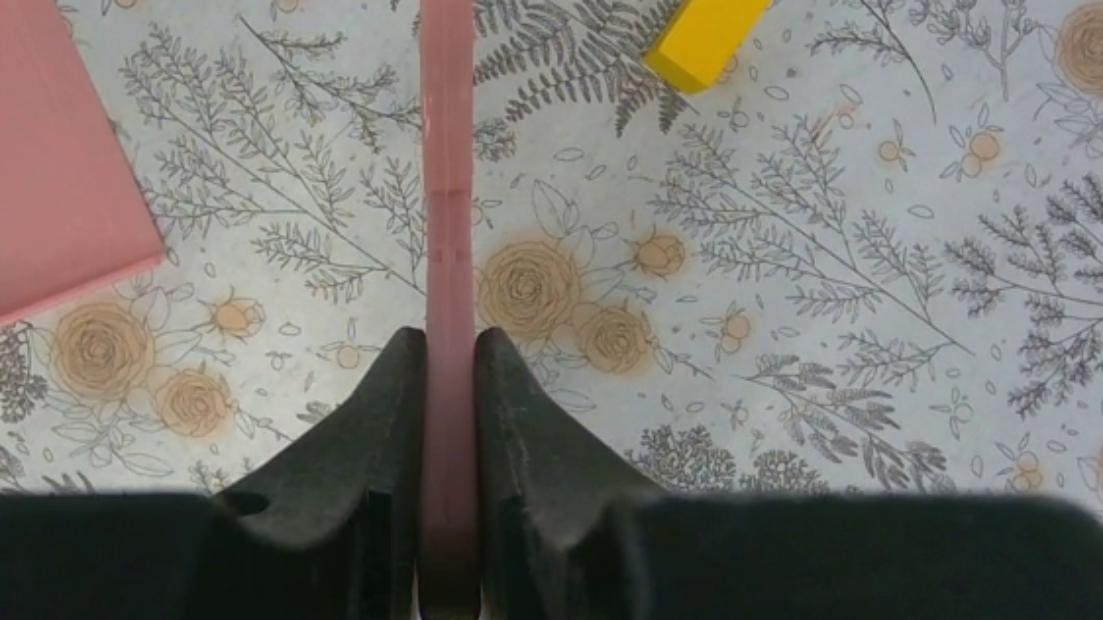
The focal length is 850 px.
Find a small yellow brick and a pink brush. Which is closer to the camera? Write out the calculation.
Small yellow brick: pixel (727, 2), depth ≈ 32.1 cm
Pink brush: pixel (450, 552), depth ≈ 11.2 cm
Compare the depths: 11.2 < 32.1
Closer: pink brush
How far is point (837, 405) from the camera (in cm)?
35.5
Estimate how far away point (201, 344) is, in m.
0.338
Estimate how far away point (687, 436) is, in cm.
35.1
